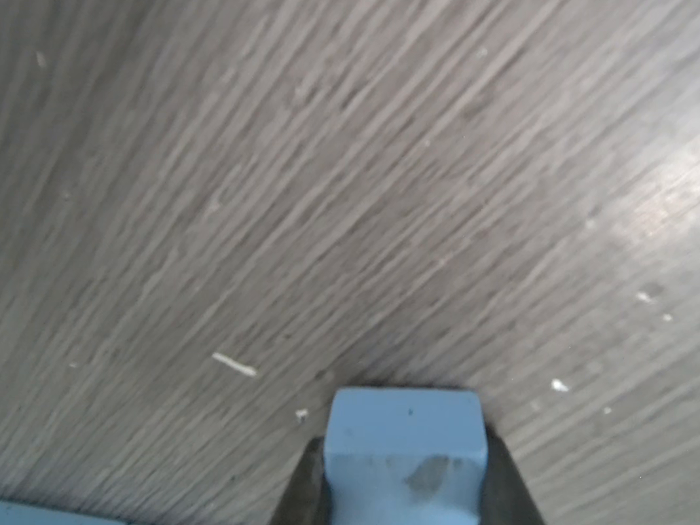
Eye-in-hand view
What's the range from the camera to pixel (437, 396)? 0.088 metres.
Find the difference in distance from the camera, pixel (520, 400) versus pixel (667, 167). 0.027 metres.
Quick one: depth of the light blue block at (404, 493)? 0.081 metres.
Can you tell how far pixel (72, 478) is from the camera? 0.131 metres.
